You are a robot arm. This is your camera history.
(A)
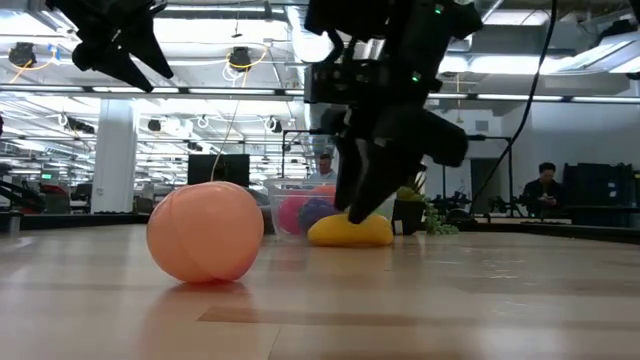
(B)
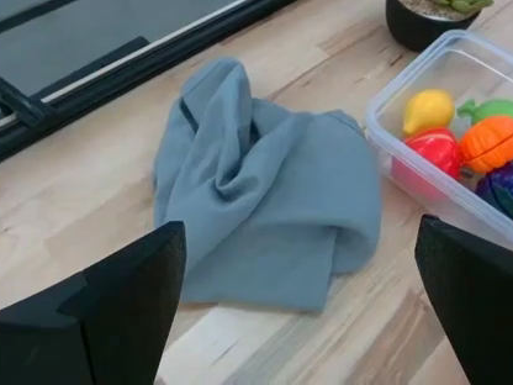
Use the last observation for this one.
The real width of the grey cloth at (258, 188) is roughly 0.185 m.
